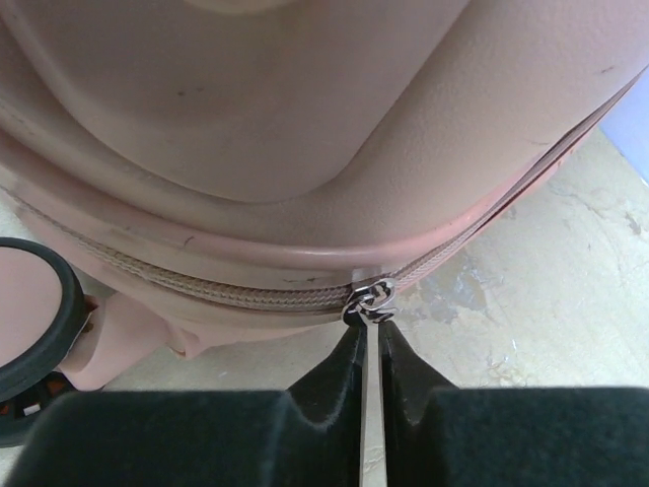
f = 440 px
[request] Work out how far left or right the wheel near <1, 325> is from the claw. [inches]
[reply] left: 4.5
